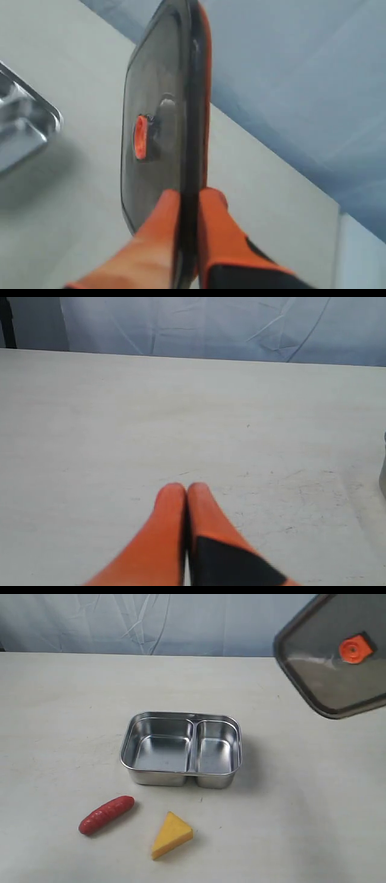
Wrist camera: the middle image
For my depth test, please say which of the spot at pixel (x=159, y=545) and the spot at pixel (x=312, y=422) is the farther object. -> the spot at pixel (x=312, y=422)
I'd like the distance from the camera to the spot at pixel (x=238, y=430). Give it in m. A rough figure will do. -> 0.48 meters
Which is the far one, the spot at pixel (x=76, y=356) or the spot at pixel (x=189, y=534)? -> the spot at pixel (x=76, y=356)
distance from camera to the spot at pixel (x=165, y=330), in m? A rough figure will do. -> 0.71 meters
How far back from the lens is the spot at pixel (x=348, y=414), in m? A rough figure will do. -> 0.52 meters
